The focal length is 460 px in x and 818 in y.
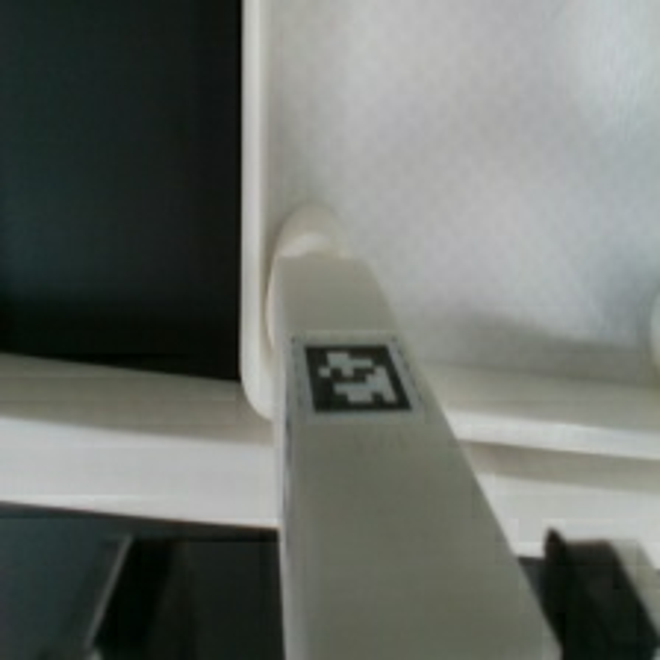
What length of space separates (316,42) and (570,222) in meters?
0.112

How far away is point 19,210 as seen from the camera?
18.4 centimetres

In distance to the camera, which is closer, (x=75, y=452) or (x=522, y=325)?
(x=75, y=452)

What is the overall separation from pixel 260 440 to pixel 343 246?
2.12 inches

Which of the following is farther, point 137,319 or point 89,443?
point 137,319

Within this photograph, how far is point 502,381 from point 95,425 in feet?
0.533

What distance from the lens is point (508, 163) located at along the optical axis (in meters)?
0.187

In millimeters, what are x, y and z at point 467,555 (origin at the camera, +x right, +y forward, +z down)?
(20, 71, 20)

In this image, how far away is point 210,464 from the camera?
0.587ft

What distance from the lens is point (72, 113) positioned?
17.8 centimetres

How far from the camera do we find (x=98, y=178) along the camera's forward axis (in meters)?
0.183

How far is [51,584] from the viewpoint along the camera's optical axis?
0.728 feet

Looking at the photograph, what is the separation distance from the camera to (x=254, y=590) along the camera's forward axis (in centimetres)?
22.8

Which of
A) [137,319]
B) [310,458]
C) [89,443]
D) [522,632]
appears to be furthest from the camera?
[137,319]

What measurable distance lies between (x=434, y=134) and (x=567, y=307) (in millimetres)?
74

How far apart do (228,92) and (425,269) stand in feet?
0.291

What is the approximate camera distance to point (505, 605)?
0.065 m

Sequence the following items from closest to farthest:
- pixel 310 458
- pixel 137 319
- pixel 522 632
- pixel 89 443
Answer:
pixel 522 632 < pixel 310 458 < pixel 89 443 < pixel 137 319

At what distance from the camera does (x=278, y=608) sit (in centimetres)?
23.0

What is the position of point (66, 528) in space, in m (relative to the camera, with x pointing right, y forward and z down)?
(-0.124, 0.217, 0.053)

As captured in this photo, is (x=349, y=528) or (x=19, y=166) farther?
(x=19, y=166)

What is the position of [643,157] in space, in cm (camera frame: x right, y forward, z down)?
(12.5, 18.9, -3.8)

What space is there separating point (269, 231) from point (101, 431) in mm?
76
